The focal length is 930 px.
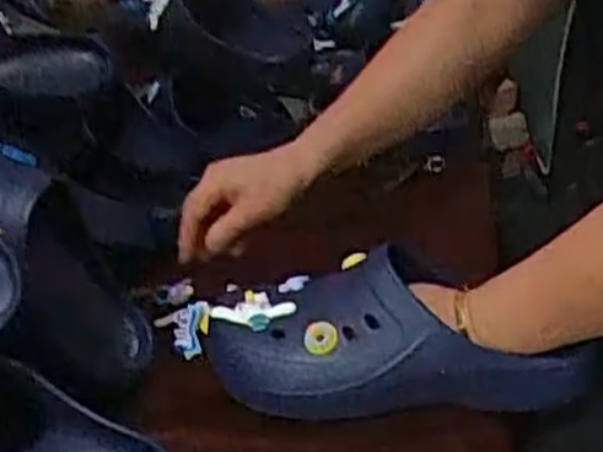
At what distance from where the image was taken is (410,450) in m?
0.635

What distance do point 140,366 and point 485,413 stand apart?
11.51 inches

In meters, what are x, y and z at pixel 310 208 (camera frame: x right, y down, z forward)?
(0.009, -0.016, 0.857)

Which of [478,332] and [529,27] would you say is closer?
[478,332]

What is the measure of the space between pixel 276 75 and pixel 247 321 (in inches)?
21.20

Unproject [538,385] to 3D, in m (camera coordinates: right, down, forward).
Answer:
(0.171, 0.115, 0.652)

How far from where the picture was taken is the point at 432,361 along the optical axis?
0.651 meters

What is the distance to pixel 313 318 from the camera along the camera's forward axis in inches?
26.80

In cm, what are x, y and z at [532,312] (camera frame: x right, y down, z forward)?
(16.1, 6.0, 63.3)

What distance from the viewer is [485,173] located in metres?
1.121

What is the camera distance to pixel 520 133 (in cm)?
148.1

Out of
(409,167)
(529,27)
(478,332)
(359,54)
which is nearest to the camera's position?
(478,332)

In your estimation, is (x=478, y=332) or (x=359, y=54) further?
(x=359, y=54)

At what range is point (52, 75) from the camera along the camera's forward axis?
94.4 cm

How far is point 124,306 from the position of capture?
2.560 feet

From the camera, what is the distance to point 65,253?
72.0 cm

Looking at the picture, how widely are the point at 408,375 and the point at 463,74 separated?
0.629m

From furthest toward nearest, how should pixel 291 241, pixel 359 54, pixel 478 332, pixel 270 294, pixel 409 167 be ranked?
pixel 359 54
pixel 409 167
pixel 291 241
pixel 270 294
pixel 478 332

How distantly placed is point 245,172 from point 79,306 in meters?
0.185

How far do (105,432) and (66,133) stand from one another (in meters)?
0.439

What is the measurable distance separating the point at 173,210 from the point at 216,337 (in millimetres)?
224

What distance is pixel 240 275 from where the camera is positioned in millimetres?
897
